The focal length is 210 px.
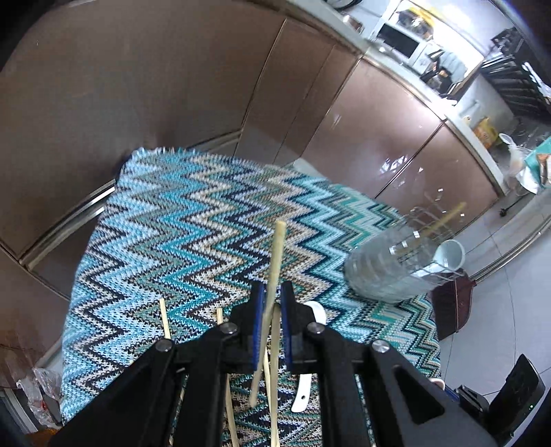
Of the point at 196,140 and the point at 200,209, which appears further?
the point at 196,140

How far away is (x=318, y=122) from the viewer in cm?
90.6

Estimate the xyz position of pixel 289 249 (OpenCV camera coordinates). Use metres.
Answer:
(0.023, 0.024, 0.284)

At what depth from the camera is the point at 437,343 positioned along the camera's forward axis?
0.279 m

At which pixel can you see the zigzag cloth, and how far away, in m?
[179, 220], 0.248 m

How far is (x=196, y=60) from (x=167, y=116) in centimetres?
10.5

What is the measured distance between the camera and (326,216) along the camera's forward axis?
34.1 cm

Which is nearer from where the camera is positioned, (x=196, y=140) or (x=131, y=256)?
(x=131, y=256)

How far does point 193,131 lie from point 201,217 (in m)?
0.213

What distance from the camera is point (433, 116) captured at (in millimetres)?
586

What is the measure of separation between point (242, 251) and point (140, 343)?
0.533ft

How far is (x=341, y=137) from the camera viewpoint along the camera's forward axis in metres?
0.910

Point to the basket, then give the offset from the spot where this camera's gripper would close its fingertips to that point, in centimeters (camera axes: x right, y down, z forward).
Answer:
(388,265), offset (13.9, 0.6, 9.2)

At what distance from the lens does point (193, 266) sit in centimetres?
22.5

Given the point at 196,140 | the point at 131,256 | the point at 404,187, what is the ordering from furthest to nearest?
the point at 404,187
the point at 196,140
the point at 131,256

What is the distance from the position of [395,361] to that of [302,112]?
2.622 feet

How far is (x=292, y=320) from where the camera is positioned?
0.089 metres

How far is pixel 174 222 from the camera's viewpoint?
0.799 ft

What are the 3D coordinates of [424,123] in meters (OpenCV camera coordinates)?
(0.640, -0.455, 0.629)

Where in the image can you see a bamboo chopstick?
[274, 261]
